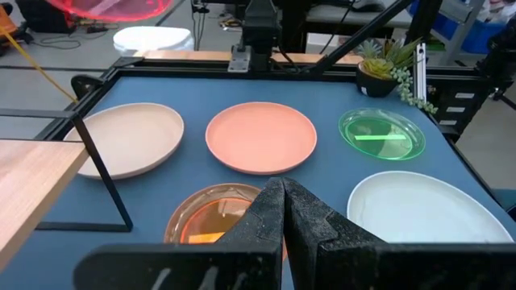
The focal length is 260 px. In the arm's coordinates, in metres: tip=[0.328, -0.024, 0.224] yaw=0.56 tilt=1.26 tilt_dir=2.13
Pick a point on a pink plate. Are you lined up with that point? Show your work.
Pink plate: at (260, 133)
Going straight down, the gripper lands: below the image
Offset right in the image ≈ -0.007 m
Offset up in the image ≈ 0.333 m
Image right, in the arm's axes = (cos(yaw), sin(yaw)) = (cos(0.56), sin(0.56)) = (0.847, 0.531)
Image up, in the arm's axes = (-sin(yaw), cos(yaw)) = (-0.531, 0.847)
Move = offset right × image right + offset up × image up = -0.007 × (0.847, 0.531) + 0.333 × (-0.531, 0.847) = (-0.183, 0.278) m
Target = tip + move = (0.328, -0.024) + (-0.183, 0.278) = (0.145, 0.254) m
Length of the move = √((-0.183)² + 0.278²) = 0.333 m
Lined up (within 0.02 m)? 0.333 ≥ 0.02, so no
